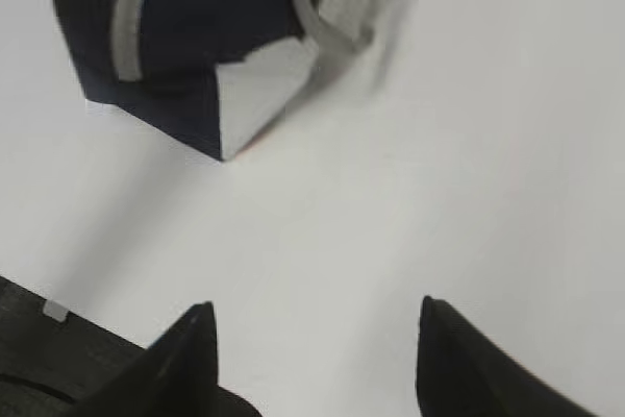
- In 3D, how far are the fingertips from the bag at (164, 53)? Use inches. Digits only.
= 10.3
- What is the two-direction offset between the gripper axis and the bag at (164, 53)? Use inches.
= left 3.6 and up 1.6
